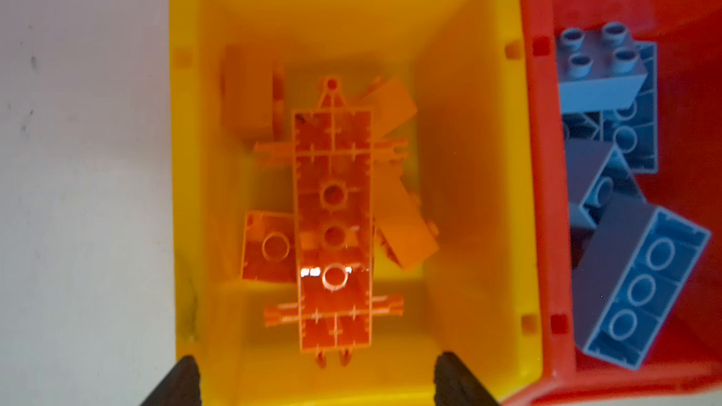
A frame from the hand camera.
If this picture were rotated 180 degrees, would the blue lego located at (600, 64) end up to the right or left of the long jagged orange lego assembly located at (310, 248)?
left

If a cloth were dragged sideways across the view toward the left, which would be the final one it met, the blue lego located at (600, 64) or the long jagged orange lego assembly?
the long jagged orange lego assembly

In a top-to-bottom list of what's in the photo, would the blue lego located at (600, 64) be placed after the long jagged orange lego assembly?
no

